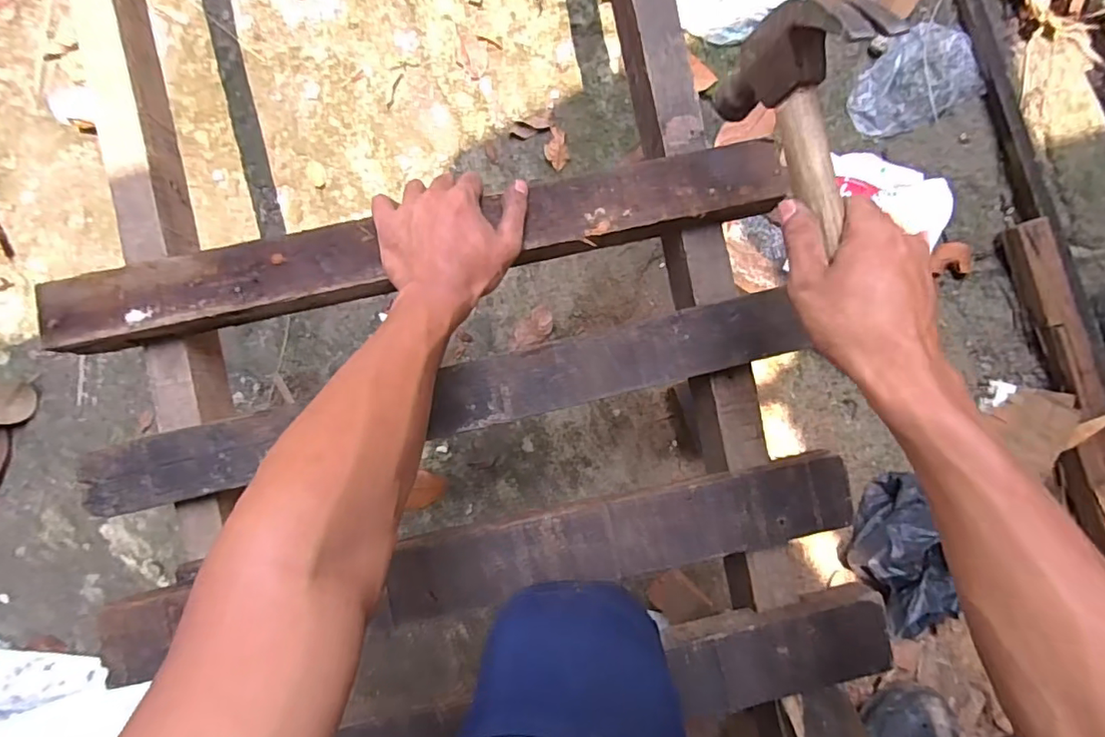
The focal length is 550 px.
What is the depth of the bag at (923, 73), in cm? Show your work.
Opposite edges: (850, 118), (971, 45)
Real size ≈ 21.1 cm
Size in the image = √((971 − 850)² + (118 − 45)²) = 141 px
Distance from the camera = focal length × real size / size in the image = 550 × 21.1 / 141 = 82.3 cm
